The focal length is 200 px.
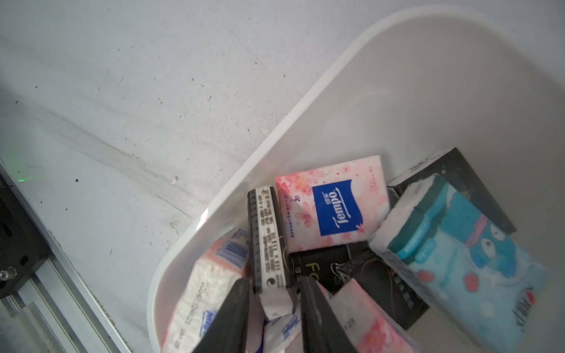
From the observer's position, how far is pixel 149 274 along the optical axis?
185 millimetres

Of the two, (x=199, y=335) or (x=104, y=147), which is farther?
(x=104, y=147)

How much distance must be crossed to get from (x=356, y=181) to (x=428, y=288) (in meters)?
0.065

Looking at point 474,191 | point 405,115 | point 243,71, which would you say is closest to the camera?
point 474,191

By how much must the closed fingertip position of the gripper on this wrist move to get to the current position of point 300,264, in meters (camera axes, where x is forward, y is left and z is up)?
(0.042, -0.016, -0.006)

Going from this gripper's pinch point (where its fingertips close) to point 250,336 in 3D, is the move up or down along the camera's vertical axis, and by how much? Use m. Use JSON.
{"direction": "down", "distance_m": 0.025}

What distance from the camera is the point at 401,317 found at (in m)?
0.120

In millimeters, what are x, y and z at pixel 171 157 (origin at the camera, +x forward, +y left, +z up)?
(183, 96, 16)

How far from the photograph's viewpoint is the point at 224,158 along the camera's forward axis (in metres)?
0.176

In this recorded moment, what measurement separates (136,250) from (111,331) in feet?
0.259

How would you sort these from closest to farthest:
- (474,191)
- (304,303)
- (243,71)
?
1. (304,303)
2. (474,191)
3. (243,71)

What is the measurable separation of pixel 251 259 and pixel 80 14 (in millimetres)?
280

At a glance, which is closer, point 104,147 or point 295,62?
point 295,62

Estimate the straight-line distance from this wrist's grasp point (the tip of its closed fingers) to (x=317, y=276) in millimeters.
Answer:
50

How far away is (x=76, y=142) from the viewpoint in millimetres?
194

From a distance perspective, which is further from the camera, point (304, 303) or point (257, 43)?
point (257, 43)

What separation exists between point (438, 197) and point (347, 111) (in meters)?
0.086

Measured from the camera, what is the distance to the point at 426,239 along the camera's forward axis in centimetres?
10.2

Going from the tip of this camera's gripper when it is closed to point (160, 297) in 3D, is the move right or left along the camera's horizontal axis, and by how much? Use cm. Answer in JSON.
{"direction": "left", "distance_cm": 6.9}

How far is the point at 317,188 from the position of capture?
0.136 metres

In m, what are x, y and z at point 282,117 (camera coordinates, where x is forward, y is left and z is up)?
(0.170, -0.005, 0.047)

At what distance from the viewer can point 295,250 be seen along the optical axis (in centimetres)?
13.6

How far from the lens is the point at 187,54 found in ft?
0.598

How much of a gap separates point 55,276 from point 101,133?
0.469 ft

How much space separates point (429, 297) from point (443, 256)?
0.026 metres

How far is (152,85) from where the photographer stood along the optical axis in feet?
0.610

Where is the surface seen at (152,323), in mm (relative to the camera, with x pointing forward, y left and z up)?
(114, 71, -79)
